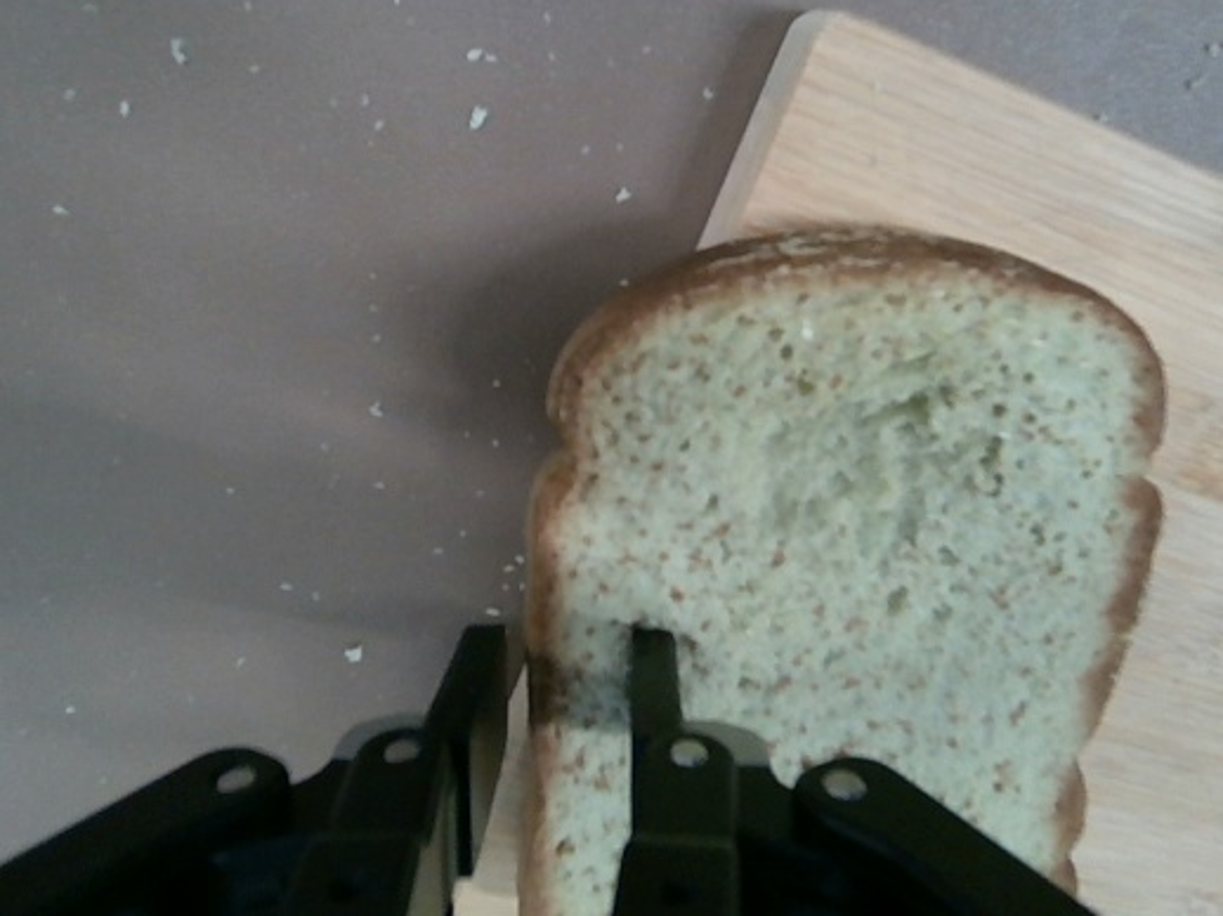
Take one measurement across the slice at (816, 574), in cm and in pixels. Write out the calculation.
True size ≈ 10.7 cm
Endpoints: (533, 567), (1144, 583)
Size in the image = √((1144 - 533)² + (583 - 567)²) = 611 px
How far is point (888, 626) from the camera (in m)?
0.157
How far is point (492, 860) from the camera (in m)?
0.190
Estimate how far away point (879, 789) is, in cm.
10.7
